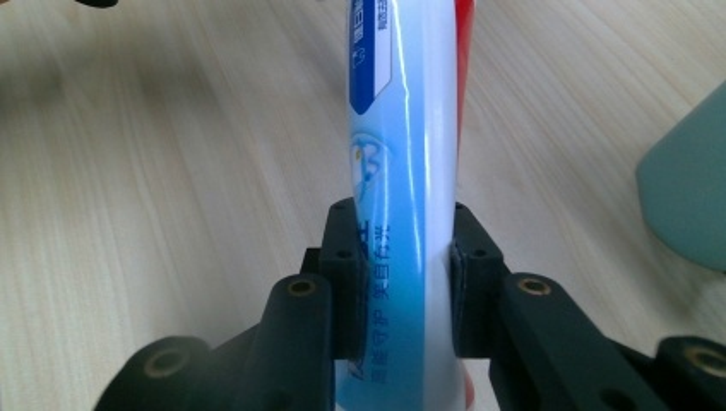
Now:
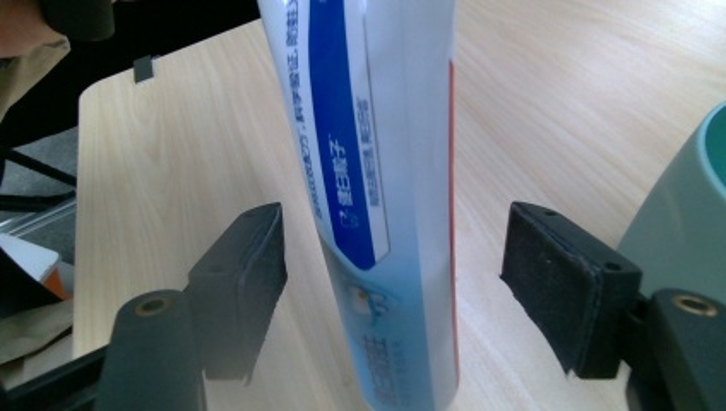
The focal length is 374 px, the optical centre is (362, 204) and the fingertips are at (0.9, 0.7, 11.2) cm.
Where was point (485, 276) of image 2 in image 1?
[496, 183]
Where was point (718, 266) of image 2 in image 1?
out of view
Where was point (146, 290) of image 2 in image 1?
[78, 188]
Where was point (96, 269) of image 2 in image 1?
[6, 162]
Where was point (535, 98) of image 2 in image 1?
out of view
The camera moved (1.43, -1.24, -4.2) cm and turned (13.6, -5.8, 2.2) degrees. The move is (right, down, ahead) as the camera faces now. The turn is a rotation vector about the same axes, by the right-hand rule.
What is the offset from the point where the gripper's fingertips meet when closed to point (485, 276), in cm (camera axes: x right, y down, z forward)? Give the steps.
Match in image 1: (496, 183)
Lens distortion: small
With the camera's turn undone = (496, 183) rotated by (-13.6, 5.8, -2.2) degrees = (544, 267)
Parallax in x = 544 - 485 = 59 px
Pixels from centre = 544 - 362 = 182 px
Depth = (focal length * move right - pixels from centre * move ahead) / parallax = (374 * 1.43 - 182 * (-4.2)) / 59 = (534.82 - (-764.4)) / 59 = 1299.22 / 59 = 22.0 cm
Right of the camera = (x - centre x) * depth / focal length = (485 - 362) * 22.0 / 374 = 7.2 cm
Down from the camera = (y - centre y) * depth / focal length = (276 - 204) * 22.0 / 374 = 4.2 cm
Offset = (right, down, depth) - fingertips = (7.2, 4.2, 22.0) - (0.9, 0.7, 11.2) = (6.3, 3.5, 10.8) cm
Would closing now pinch that exact spot? no
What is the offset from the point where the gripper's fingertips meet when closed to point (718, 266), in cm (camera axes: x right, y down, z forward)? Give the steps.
Match in image 1: out of view, so can't triangulate
Depth by eye ~ 13.4 cm
Right of the camera = (x - centre x) * depth / focal length = (718 - 362) * 13.4 / 374 = 12.8 cm
Down from the camera = (y - centre y) * depth / focal length = (266 - 204) * 13.4 / 374 = 2.2 cm
Offset = (right, down, depth) - fingertips = (12.8, 2.2, 13.4) - (0.9, 0.7, 11.2) = (11.9, 1.5, 2.2) cm
Would closing now pinch that exact spot? no
